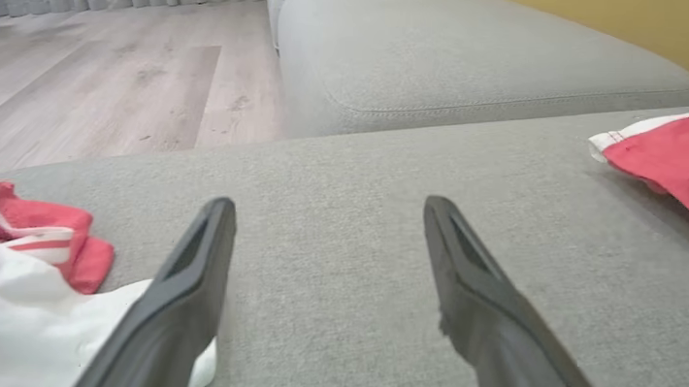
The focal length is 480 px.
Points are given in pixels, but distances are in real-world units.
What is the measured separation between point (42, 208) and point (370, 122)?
1.297 ft

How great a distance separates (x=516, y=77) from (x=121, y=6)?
3.530 m

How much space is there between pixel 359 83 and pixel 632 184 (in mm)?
387

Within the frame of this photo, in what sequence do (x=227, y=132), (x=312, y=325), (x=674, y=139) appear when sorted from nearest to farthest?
(x=312, y=325), (x=674, y=139), (x=227, y=132)

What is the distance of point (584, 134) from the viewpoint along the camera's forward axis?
0.398m

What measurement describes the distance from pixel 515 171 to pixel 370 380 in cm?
20.4

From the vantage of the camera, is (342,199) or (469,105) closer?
(342,199)

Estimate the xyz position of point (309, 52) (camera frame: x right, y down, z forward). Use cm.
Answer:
(-6.4, -25.2, 83.8)

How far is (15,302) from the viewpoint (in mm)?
184

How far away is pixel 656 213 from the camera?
288mm

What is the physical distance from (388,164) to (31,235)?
233 millimetres

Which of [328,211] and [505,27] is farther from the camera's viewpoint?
[505,27]

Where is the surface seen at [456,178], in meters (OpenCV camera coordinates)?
(0.077, -0.010, 0.331)

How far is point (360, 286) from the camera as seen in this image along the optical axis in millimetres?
239

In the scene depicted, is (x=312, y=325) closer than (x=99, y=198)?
Yes

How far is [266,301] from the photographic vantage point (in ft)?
0.764

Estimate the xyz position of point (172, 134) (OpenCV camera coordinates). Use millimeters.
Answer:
(-500, -172, 1352)

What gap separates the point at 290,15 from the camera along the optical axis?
4.085 feet

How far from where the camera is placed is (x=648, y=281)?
23.7 centimetres

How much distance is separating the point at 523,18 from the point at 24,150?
1.311 m

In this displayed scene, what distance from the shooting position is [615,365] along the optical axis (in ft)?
0.649

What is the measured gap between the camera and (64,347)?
0.180m

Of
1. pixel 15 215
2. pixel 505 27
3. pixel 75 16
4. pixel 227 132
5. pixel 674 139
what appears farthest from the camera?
pixel 75 16
